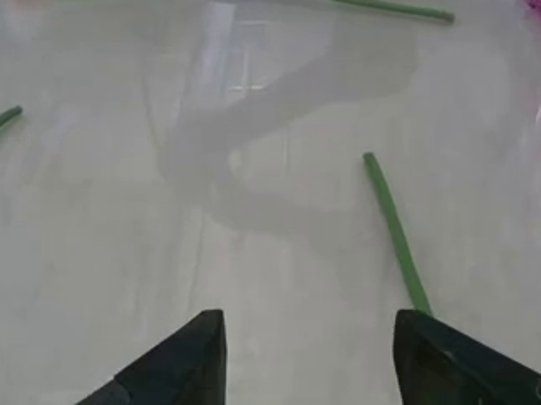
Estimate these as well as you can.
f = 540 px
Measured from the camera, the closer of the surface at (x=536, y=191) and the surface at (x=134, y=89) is the surface at (x=536, y=191).
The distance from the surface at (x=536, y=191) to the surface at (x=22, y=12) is three hundred six millimetres.
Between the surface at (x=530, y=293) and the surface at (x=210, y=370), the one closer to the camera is the surface at (x=210, y=370).
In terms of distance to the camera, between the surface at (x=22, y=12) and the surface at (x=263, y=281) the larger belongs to the surface at (x=22, y=12).
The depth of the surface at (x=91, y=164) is two hundred thirty-three millimetres.
